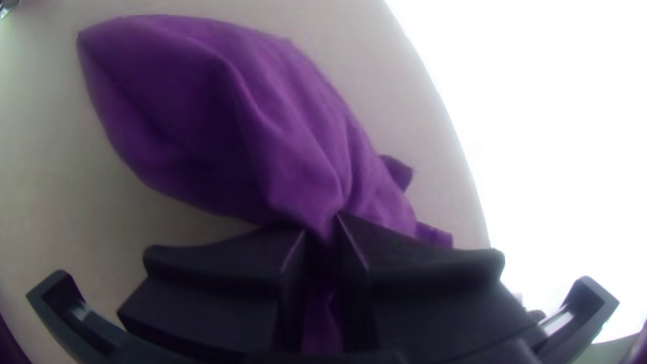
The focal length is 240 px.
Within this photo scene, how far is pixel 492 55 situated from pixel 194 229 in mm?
562

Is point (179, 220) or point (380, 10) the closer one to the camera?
point (179, 220)

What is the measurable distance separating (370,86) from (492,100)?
1.046 feet

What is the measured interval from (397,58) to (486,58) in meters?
0.245

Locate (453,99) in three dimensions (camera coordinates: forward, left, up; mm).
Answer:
(374, -237, 144)

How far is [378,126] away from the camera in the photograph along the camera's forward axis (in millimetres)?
264

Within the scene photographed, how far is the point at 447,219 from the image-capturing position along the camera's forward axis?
30.1cm

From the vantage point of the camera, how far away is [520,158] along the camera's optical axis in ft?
1.255

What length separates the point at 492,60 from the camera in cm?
35.8

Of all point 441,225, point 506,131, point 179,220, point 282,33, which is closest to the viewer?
point 179,220

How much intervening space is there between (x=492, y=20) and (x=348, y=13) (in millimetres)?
334

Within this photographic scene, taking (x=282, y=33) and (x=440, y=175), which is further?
(x=440, y=175)

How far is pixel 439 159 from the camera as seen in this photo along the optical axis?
12.29 inches

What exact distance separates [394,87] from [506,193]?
1.222ft

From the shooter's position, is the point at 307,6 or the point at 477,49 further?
the point at 477,49

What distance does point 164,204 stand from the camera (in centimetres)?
15.0

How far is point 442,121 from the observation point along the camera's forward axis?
0.334 metres

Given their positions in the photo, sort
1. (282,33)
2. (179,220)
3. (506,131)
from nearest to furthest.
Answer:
(179,220), (282,33), (506,131)

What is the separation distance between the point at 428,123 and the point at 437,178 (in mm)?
80

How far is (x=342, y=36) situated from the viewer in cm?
26.3

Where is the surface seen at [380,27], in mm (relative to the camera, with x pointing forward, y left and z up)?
(307, -88, 233)

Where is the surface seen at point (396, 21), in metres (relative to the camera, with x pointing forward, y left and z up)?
(0.336, -0.128, 0.274)

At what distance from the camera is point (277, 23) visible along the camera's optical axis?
0.722ft
